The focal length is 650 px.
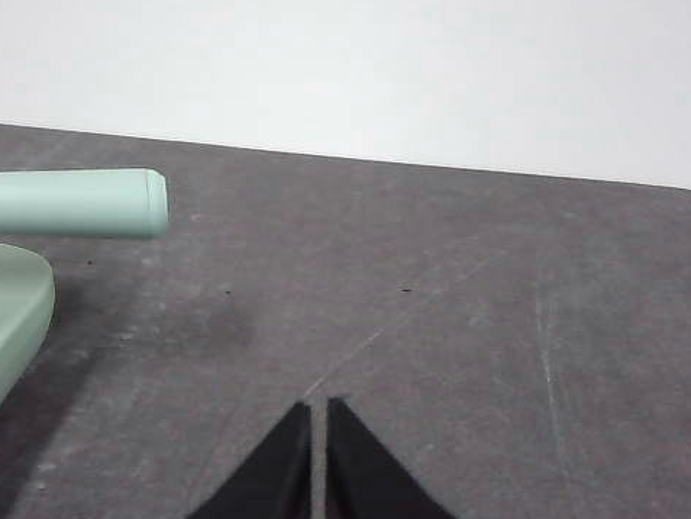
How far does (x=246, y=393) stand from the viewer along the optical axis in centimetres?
35.2

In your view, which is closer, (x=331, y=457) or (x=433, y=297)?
(x=331, y=457)

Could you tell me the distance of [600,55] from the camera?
678mm

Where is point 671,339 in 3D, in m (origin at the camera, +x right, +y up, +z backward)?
(0.219, -0.054, -0.453)

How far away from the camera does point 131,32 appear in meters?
0.678

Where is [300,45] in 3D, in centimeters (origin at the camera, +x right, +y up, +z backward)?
(-4.7, 22.2, -68.0)

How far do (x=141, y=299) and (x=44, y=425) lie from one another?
0.414 ft

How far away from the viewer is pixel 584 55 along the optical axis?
679 mm

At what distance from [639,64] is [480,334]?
407 millimetres

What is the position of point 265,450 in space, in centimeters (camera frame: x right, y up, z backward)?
(-1.2, -2.9, -9.9)

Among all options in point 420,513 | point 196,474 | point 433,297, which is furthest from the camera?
point 433,297

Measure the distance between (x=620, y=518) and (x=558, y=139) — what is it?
0.493m

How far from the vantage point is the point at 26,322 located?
298mm

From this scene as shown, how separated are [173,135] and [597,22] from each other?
1.496 ft

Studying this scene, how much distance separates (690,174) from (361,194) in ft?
1.218

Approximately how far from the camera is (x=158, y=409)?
332 mm

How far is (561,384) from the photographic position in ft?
1.285

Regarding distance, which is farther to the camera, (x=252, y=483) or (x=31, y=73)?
(x=31, y=73)

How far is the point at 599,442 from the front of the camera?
34.9cm

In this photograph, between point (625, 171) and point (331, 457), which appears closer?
point (331, 457)

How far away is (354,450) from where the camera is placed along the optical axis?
99 mm

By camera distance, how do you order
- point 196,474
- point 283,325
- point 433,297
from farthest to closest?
point 433,297 > point 283,325 > point 196,474

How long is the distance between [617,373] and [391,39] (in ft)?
1.362
